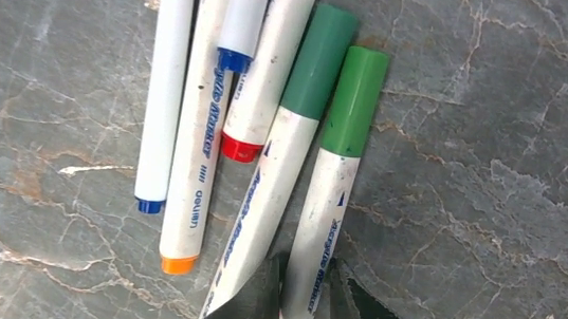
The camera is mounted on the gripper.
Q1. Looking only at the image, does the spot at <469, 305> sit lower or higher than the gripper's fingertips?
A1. lower

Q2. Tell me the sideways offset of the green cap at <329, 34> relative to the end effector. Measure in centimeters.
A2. right: 0.7 cm

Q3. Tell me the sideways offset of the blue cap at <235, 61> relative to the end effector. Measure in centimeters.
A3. left: 1.9 cm

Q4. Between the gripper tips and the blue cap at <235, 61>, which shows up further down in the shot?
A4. the gripper tips

